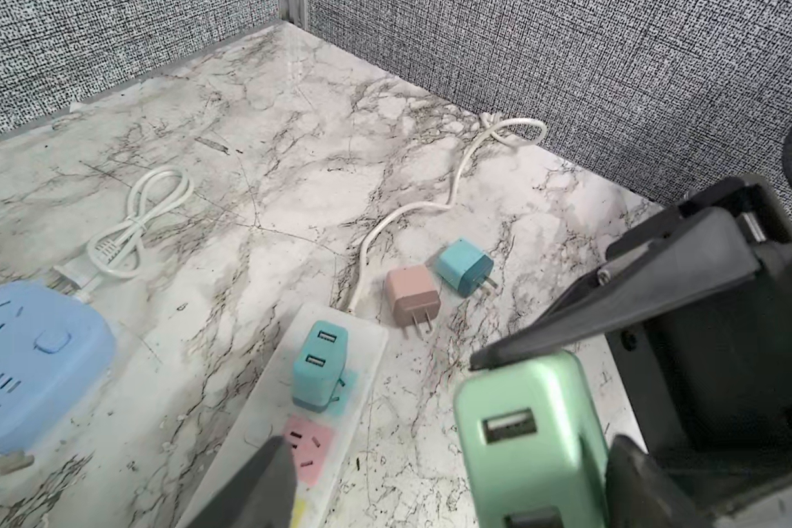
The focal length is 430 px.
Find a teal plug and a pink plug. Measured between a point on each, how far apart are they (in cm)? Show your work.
Teal plug: at (465, 266), depth ≈ 42.1 cm
Pink plug: at (411, 293), depth ≈ 38.7 cm
Difference across the image ≈ 5.4 cm
Depth difference = 42.1 − 38.7 = 3.4 cm
Straight-line distance = √(difference across the image² + depth difference²) = √(5.4² + 3.4²) = 6.4 cm
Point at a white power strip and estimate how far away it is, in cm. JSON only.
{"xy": [307, 442], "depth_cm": 28.6}
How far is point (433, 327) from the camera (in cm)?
39.9
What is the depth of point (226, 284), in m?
0.38
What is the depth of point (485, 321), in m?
0.42
